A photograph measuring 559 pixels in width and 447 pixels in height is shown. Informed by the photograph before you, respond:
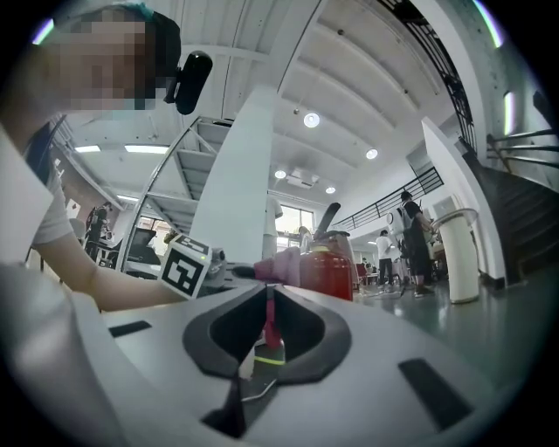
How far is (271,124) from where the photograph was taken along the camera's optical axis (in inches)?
31.24

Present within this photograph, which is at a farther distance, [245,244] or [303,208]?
[303,208]

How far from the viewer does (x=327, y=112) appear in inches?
164.89

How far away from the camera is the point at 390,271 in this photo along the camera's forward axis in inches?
116.16

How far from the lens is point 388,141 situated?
470.9cm

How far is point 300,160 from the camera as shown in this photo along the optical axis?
6224mm

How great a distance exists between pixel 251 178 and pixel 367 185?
299.03 inches

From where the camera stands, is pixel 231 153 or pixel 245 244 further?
pixel 231 153

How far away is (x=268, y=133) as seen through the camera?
740 mm

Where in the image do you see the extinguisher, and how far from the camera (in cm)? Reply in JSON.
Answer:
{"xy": [331, 270], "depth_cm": 21.5}

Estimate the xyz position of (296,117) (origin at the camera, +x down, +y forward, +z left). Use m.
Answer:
(-4.289, 4.506, -0.827)

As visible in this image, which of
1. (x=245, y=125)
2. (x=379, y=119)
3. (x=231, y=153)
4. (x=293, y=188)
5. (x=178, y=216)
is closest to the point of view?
(x=231, y=153)

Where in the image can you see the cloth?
(281, 264)

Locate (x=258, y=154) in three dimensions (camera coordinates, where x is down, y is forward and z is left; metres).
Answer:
(-0.353, 0.639, 0.089)

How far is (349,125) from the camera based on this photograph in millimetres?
4522

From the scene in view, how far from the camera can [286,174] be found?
6.613 meters

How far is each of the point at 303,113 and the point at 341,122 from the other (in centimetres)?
168.1

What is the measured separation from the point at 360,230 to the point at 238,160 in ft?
23.378

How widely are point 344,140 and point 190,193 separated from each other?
21.702 feet
